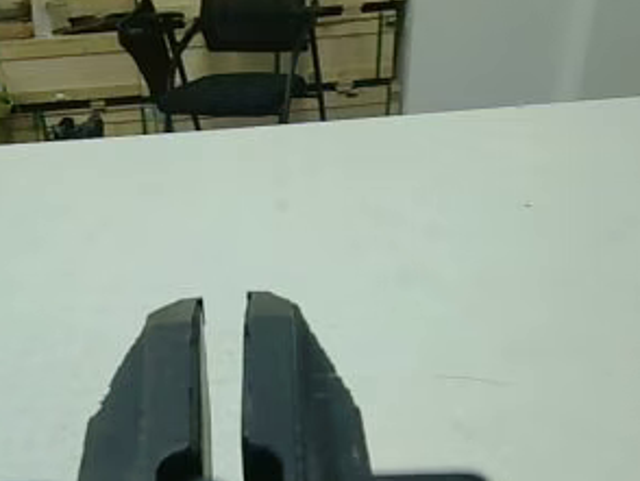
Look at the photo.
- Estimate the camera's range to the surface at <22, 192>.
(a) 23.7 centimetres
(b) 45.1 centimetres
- (b) 45.1 centimetres
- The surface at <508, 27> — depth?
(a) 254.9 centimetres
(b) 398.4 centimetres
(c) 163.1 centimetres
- (a) 254.9 centimetres
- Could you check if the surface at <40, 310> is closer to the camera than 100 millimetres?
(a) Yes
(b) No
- (b) No
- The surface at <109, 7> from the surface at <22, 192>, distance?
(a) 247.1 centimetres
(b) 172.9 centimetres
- (a) 247.1 centimetres
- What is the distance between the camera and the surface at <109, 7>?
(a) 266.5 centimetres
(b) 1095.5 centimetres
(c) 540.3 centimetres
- (a) 266.5 centimetres
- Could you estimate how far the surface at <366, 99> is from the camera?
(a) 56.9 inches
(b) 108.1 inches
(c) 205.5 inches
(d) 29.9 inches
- (b) 108.1 inches
